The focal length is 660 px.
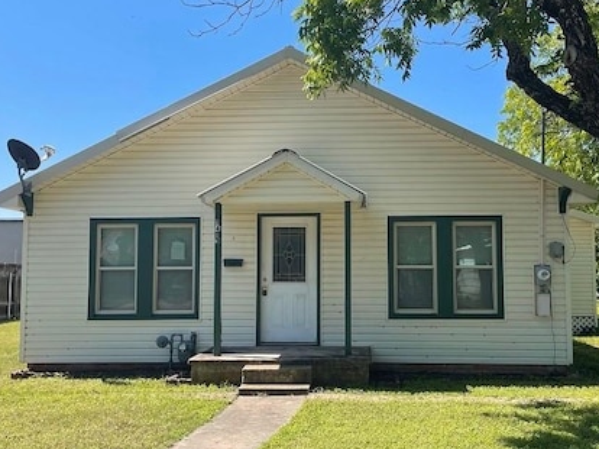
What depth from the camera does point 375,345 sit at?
1045cm

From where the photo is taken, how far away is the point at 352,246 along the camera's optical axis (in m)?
10.6

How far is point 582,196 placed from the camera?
10.2 m

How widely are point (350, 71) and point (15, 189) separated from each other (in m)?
6.46

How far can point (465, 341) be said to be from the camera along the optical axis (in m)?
10.3

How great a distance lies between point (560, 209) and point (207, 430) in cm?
658

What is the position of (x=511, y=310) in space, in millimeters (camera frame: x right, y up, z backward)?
(3321, -1348, -10286)

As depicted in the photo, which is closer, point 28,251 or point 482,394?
point 482,394

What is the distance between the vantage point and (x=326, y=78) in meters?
7.37

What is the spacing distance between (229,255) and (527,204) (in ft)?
15.8

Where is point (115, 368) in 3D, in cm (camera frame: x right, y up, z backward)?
(-299, -234, -1082)

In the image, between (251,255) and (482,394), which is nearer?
(482,394)

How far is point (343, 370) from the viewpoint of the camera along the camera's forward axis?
30.7ft

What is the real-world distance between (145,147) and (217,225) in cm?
204

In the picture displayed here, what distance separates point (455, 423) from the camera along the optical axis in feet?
22.3

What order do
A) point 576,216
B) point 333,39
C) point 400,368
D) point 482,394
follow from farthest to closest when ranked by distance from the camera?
point 576,216
point 400,368
point 482,394
point 333,39

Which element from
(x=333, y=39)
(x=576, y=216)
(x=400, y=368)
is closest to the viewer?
(x=333, y=39)

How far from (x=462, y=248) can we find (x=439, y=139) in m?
1.78

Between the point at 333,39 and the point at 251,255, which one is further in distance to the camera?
the point at 251,255

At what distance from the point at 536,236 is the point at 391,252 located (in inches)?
89.3

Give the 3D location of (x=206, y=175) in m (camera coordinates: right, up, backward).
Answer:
(-1.53, 0.79, -10.96)

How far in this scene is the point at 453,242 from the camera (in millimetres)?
10524

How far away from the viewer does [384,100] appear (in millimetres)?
10728
